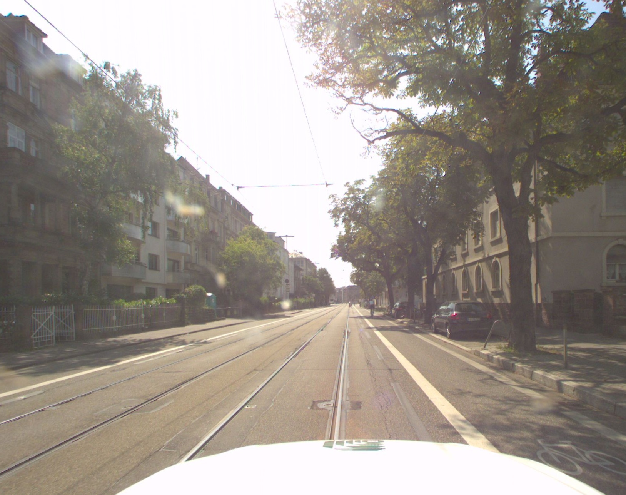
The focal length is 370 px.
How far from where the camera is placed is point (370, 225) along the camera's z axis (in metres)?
30.1

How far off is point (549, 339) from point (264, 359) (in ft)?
29.9

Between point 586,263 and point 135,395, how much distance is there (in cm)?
1723

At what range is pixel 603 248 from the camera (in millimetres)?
15053

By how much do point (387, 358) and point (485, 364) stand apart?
2454mm

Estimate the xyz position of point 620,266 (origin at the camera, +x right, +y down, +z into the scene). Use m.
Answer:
(13.39, 0.77, 15.02)

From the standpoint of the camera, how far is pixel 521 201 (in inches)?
359

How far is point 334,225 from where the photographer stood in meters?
28.3

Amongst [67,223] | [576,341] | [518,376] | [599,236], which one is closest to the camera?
[518,376]

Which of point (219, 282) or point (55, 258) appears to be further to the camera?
point (219, 282)

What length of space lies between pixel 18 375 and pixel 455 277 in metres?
28.6

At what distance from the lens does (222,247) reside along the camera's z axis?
52.2 metres

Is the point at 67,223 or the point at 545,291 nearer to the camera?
the point at 545,291

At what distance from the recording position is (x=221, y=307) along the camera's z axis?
127ft

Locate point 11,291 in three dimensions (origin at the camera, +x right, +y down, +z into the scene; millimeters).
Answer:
(-13632, 2112, 18357)

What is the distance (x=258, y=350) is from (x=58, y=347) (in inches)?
312

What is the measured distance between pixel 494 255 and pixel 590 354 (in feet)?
47.1

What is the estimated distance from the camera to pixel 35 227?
22.9 metres

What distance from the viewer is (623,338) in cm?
1056

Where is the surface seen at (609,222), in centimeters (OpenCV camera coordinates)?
(1278, -108, 1518)

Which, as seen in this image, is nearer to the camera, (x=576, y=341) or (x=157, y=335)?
(x=576, y=341)

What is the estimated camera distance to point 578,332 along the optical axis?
13.0m

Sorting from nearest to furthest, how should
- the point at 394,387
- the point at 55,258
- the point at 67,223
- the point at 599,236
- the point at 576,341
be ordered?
the point at 394,387
the point at 576,341
the point at 599,236
the point at 55,258
the point at 67,223
